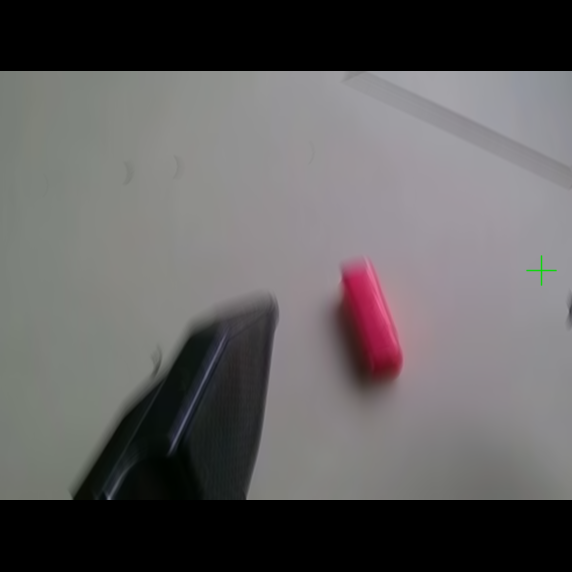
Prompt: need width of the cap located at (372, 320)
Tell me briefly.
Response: I'd estimate 1.1 cm.

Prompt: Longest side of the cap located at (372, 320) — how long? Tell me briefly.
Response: I'd put the cap located at (372, 320) at 3.4 cm.

